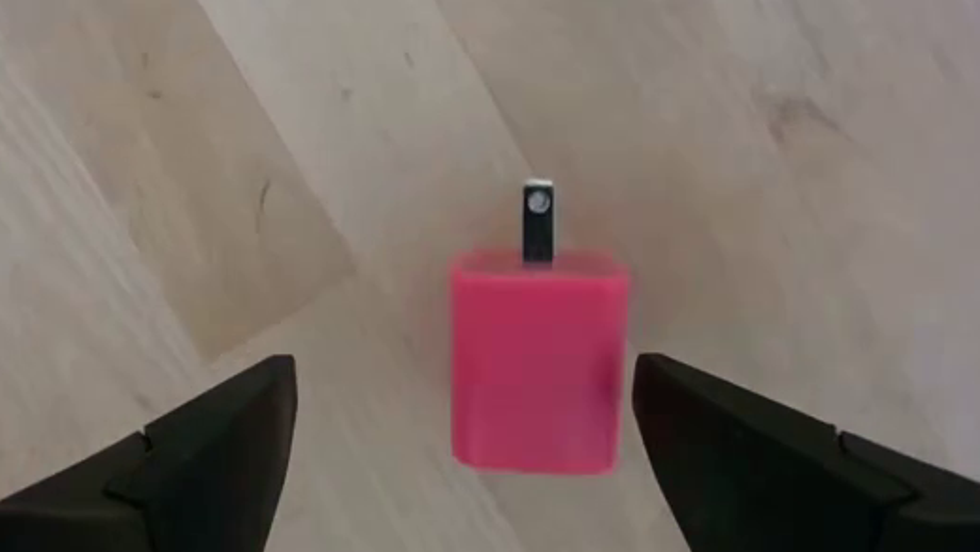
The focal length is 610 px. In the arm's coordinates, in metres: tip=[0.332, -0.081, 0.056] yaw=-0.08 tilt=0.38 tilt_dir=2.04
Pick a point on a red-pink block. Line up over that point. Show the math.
Red-pink block: at (538, 311)
Spot straight below the gripper: (465, 372)
Offset right in the picture ≈ 0.013 m
Offset up in the picture ≈ 0.011 m
Picture right, in the arm's axes = (cos(yaw), sin(yaw)) = (cos(-0.08), sin(-0.08)) = (0.997, -0.080)
Picture up, in the arm's axes = (-sin(yaw), cos(yaw)) = (0.080, 0.997)
Move = offset right * picture right + offset up * picture up = 0.013 * (0.997, -0.080) + 0.011 * (0.080, 0.997) = (0.014, 0.010) m
New position = tip + move = (0.332, -0.081) + (0.014, 0.010) = (0.346, -0.071) m
Length of the move = sqrt(0.014^2 + 0.010^2) = 0.017 m
Already lined up (within 0.02 m)? 0.017 < 0.02, so yes
